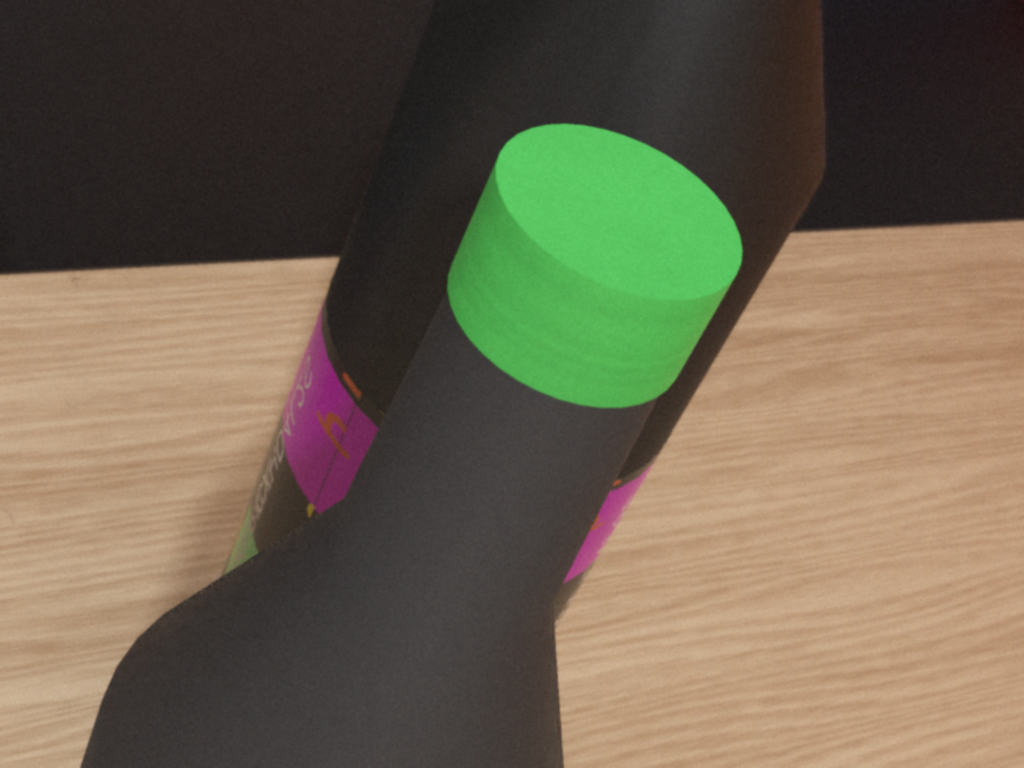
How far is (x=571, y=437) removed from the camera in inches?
7.74

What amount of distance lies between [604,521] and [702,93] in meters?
0.119

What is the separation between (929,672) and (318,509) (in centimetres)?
29.2

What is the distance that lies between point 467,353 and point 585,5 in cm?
13.8

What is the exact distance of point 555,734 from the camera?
0.249 metres

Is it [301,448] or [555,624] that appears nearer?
[301,448]

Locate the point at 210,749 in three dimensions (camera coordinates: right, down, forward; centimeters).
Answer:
(-4.2, 5.0, 23.4)

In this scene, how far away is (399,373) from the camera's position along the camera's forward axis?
0.362 meters

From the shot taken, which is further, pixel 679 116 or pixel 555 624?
pixel 555 624

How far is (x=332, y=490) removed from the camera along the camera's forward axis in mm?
391

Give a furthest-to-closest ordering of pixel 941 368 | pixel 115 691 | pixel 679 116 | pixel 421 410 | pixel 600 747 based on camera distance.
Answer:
pixel 941 368 → pixel 600 747 → pixel 679 116 → pixel 115 691 → pixel 421 410

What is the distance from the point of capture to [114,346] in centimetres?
57.7

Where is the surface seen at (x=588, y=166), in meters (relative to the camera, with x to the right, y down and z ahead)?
(0.009, -0.025, 0.195)

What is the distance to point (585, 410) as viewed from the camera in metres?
0.194

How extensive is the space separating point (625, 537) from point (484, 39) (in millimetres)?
301

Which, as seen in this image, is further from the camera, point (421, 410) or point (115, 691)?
point (115, 691)

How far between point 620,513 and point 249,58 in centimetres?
64.6

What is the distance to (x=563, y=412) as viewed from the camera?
0.194 m

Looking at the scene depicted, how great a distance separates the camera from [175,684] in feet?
0.796

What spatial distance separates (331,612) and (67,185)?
820mm

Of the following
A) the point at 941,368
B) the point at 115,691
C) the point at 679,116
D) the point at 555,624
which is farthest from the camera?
the point at 941,368

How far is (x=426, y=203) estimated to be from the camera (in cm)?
34.2

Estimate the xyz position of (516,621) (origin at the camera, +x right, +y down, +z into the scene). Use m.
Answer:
(0.001, 0.031, 0.220)
